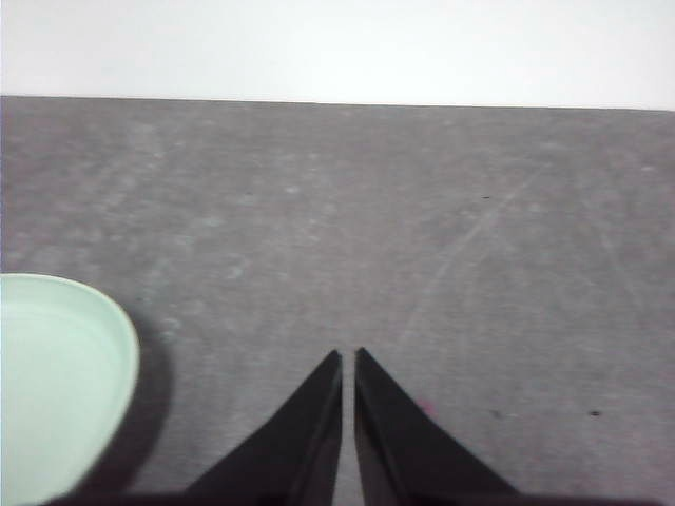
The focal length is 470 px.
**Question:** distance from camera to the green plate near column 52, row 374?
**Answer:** 26.7 cm.

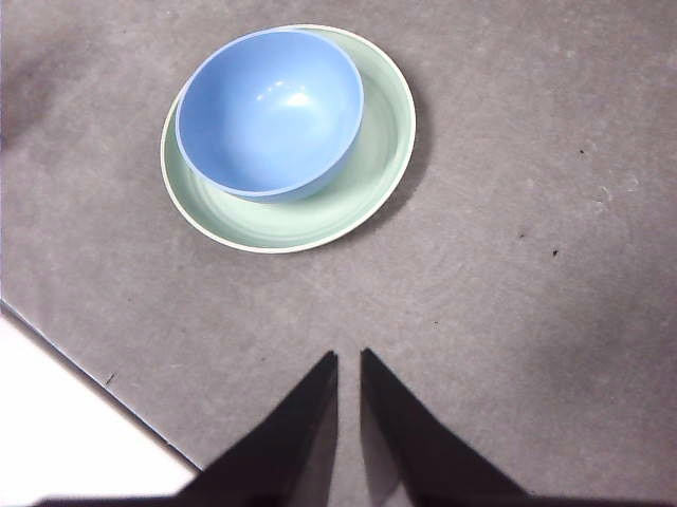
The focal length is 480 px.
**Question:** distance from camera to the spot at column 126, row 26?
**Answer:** 46.5 cm.

